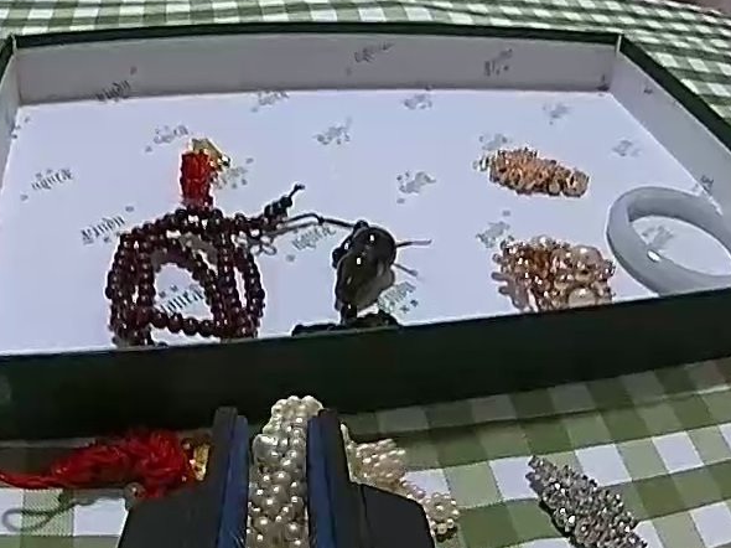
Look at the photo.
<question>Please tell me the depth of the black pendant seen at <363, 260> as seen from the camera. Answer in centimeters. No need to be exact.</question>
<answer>26</answer>
